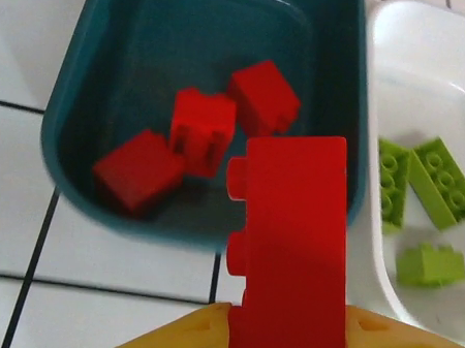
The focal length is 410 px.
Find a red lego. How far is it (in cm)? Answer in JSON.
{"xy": [134, 176], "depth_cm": 21.9}
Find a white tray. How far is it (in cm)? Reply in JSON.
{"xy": [454, 78], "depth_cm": 35.9}
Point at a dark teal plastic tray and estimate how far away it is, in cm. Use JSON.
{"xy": [187, 6], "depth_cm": 31.3}
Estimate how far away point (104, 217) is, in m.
0.176
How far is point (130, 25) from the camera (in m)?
0.283
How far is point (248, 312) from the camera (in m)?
0.071
